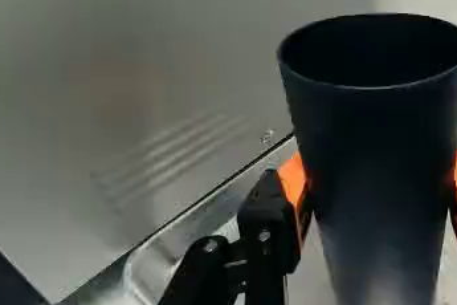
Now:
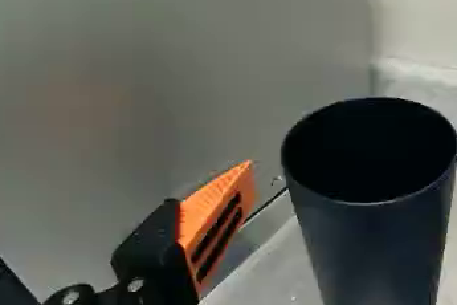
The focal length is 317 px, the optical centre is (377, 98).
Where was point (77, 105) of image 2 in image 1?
[28, 21]
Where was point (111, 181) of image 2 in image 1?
[75, 116]
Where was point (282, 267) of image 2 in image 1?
hidden
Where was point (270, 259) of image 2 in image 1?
hidden
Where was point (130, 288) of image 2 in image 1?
on the gripper
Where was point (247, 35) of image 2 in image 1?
out of view
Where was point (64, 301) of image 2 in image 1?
on the gripper
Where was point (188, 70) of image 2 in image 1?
out of view
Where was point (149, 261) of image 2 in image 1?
on the gripper
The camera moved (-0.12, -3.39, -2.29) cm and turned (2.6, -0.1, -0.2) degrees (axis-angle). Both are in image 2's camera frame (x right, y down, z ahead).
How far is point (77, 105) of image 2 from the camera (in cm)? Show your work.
Match in image 1: (28, 21)
Lens distortion: too large to triangulate
Depth ≈ 17.1 cm
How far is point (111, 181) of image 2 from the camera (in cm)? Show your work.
Match in image 1: (75, 116)
Lens distortion: small
Corrected for the turn = (75, 116) rotated by (-2.6, 0.1, 0.2) degrees = (75, 129)
Shift in y = 129 − 181 = -52 px
Pixels from centre = 129 − 98 = 31 px
Depth = (focal length × move down − pixels from centre × move ahead) ÷ shift = (317 × (-3.39) − 31 × (-2.29)) ÷ (-52) = (-1074.63 − (-70.99)) ÷ (-52) = -1003.64 ÷ (-52) = 19.3 cm
